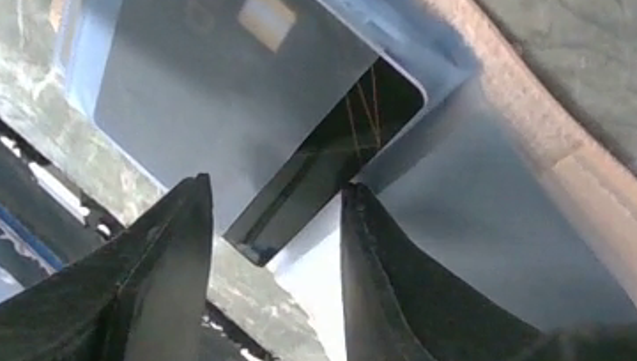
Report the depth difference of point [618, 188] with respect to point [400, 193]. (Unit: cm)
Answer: -2.3 cm.
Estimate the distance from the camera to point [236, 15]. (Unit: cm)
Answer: 12.7 cm.
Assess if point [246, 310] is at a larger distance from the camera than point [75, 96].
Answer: Yes.
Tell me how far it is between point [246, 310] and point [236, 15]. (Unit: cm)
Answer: 12.3 cm.
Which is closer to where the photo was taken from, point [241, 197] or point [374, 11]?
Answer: Point [374, 11].
